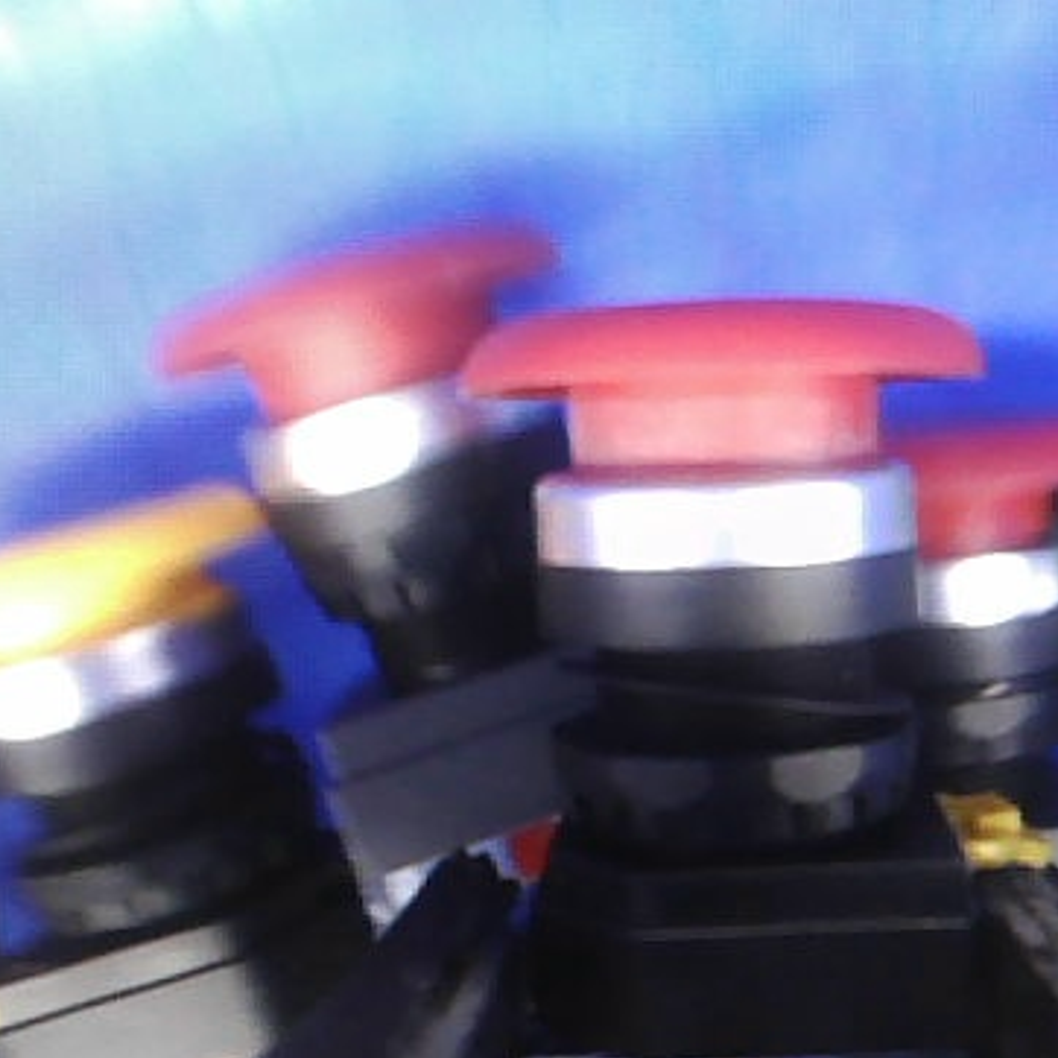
After a horizontal mirror of the image, is the yellow cap located at (65, 588) found to the right or left of the red button located at (390, 317)?
(a) left (b) right

(b) right

Splitting the photo down the middle, which half would be wrong to throw away if the yellow cap located at (65, 588) is needed, right or left?
(a) right (b) left

(b) left

In top-left-origin pixel coordinates, would checking whether the y of the red button located at (390, 317) exceeds the y of the yellow cap located at (65, 588) return true?
(a) yes (b) no

(b) no

If pixels are streamed from the bottom row upward, does the red button located at (390, 317) arrive before the yellow cap located at (65, 588)?
(a) no (b) yes

(a) no

